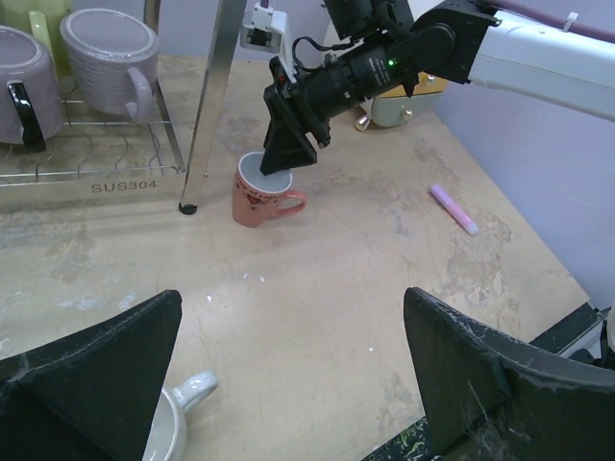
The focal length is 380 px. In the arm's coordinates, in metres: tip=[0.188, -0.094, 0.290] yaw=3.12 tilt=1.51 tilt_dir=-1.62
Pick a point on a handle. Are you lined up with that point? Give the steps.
Handle: pixel (190, 393)
Where the gripper would land if lowered straight down: (195, 432)
Gap right in the image ≈ -0.016 m
Gap up in the image ≈ 0.014 m
Image right, in the arm's axes = (cos(yaw), sin(yaw)) = (cos(3.12), sin(3.12)) = (-1.000, 0.022)
Image up, in the arm's axes = (-sin(yaw), cos(yaw)) = (-0.022, -1.000)
Move = gap right × image right + gap up × image up = -0.016 × (-1.000, 0.022) + 0.014 × (-0.022, -1.000) = (0.016, -0.014) m
Target = tip + move = (0.188, -0.094) + (0.016, -0.014) = (0.204, -0.108) m
Length of the move = √(0.016² + (-0.014)²) = 0.021 m
Lined up (within 0.02 m)? 0.021 ≥ 0.02, so no
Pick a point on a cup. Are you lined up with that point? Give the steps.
Cup: pixel (259, 194)
Where the gripper would land if lowered straight down: (195, 432)
Gap right in the image ≈ 0.020 m
Gap up in the image ≈ 0.241 m
Image right, in the arm's axes = (cos(yaw), sin(yaw)) = (cos(3.12), sin(3.12)) = (-1.000, 0.022)
Image up, in the arm's axes = (-sin(yaw), cos(yaw)) = (-0.022, -1.000)
Move = gap right × image right + gap up × image up = 0.020 × (-1.000, 0.022) + 0.241 × (-0.022, -1.000) = (-0.025, -0.241) m
Target = tip + move = (0.188, -0.094) + (-0.025, -0.241) = (0.163, -0.335) m
Length of the move = √((-0.025)² + (-0.241)²) = 0.242 m
Lined up (within 0.02 m)? 0.242 ≥ 0.02, so no
